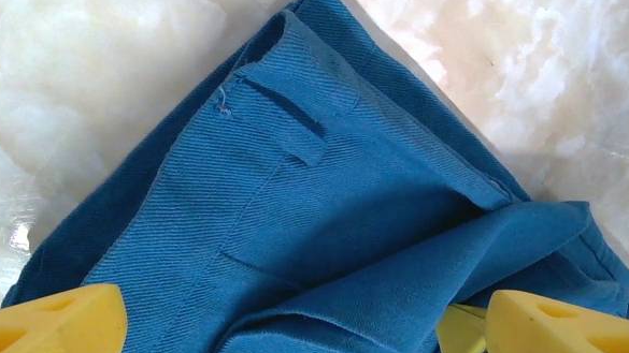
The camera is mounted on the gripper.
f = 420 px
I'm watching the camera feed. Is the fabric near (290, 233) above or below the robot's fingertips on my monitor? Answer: above
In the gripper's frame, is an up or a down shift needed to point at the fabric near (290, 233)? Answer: down
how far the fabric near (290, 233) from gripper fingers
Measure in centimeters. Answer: 9.7 cm
